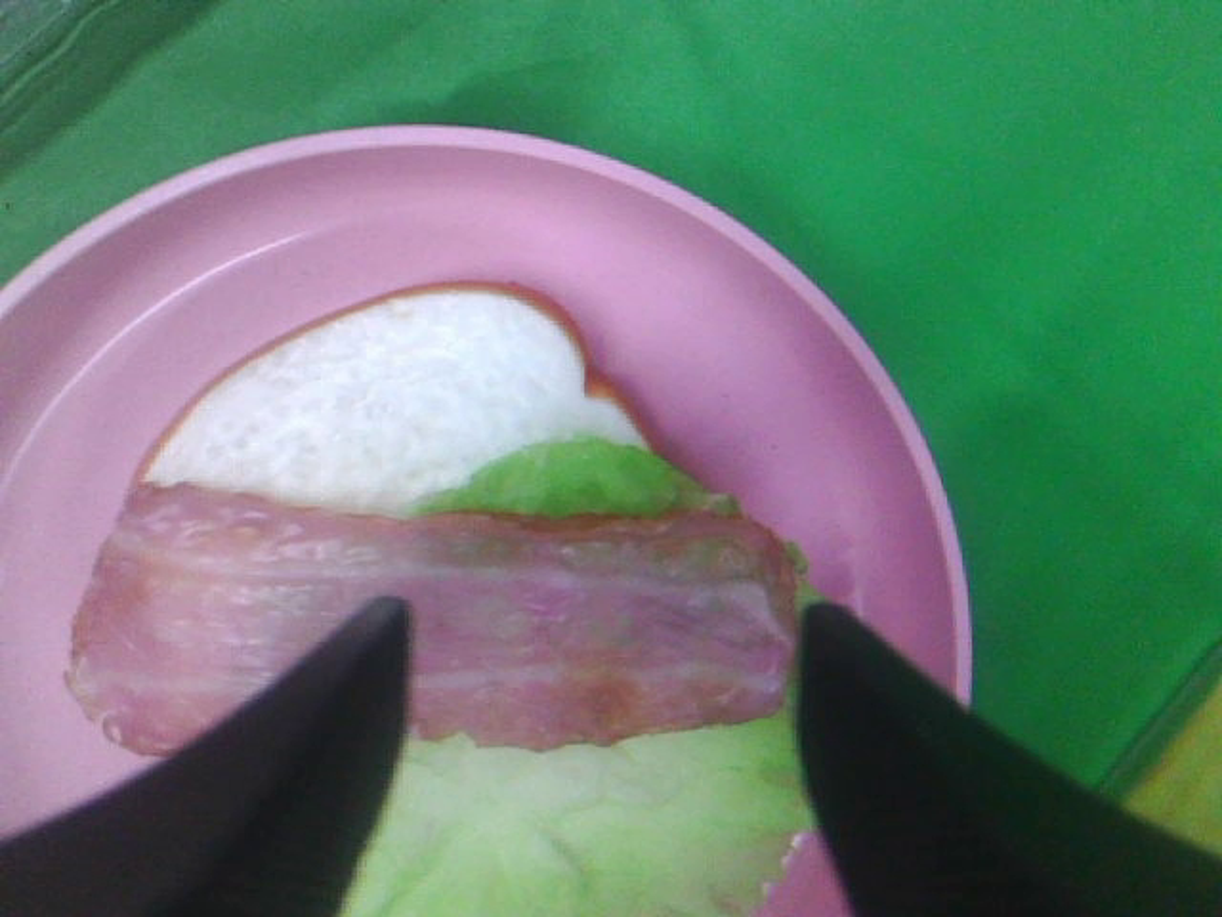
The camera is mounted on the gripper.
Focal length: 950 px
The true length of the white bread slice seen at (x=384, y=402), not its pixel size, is 8.1 centimetres.
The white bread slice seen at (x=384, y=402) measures 3.7 centimetres across.
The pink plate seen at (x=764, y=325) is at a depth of 19.0 centimetres.
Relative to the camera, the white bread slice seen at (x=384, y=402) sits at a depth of 17.7 centimetres.
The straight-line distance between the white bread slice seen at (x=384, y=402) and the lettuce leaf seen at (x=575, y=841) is 9.2 centimetres.
